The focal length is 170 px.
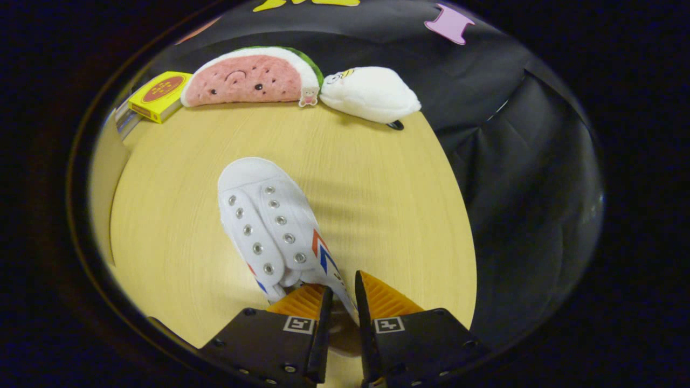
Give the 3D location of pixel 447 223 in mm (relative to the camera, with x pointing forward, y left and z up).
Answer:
(250, -160, -49)

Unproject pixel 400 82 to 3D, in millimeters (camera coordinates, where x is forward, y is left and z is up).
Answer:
(241, -94, 244)

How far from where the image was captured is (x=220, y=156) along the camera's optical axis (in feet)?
0.602

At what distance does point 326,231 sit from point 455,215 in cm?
23.0

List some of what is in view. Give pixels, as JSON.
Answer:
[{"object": "shoe", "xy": [274, 231]}]

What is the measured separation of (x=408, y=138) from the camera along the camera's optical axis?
1.160 feet

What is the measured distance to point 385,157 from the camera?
28.7cm

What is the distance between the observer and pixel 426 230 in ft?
0.742

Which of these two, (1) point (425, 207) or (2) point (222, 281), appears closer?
(2) point (222, 281)

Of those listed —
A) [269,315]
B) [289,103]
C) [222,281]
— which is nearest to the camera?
[269,315]

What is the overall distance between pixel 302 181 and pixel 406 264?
0.560 ft

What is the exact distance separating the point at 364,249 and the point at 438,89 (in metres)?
0.692

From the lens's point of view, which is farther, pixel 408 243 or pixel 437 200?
pixel 437 200

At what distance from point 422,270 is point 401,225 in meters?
0.074

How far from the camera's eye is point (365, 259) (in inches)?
6.90

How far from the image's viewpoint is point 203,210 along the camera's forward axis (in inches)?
5.53

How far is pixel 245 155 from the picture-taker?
0.651 feet

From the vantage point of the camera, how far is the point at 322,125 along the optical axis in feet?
0.921
